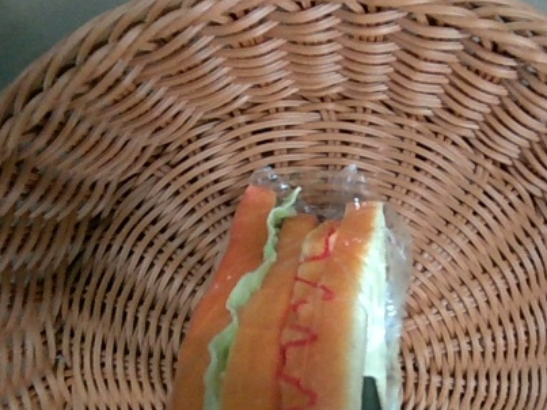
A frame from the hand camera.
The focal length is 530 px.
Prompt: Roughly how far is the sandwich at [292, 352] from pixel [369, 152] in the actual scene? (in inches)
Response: 4.0 inches.

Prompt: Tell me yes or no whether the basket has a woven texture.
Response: Yes, it is woven

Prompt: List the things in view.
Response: A wicker basket, a hot dog in clear plastic wrap, and a dark tip at the bottom edge

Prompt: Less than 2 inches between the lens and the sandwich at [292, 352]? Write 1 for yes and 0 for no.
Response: 0

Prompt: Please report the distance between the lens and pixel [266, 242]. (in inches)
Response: 6.5 inches.

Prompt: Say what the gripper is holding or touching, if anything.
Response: Unclear; a dark tip at the bottom edge overlaps the wrapped hot dog

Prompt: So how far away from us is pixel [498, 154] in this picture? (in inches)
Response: 7.9 inches.

